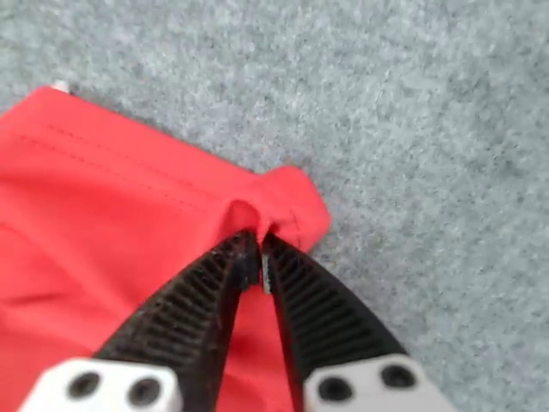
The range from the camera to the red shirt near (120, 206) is 12.9 centimetres.
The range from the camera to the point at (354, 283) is 14.3 centimetres.
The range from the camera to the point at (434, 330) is 15.0 centimetres.
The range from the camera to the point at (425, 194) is 13.7 centimetres.
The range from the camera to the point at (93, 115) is 12.0 centimetres.
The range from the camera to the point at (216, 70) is 12.2 centimetres.
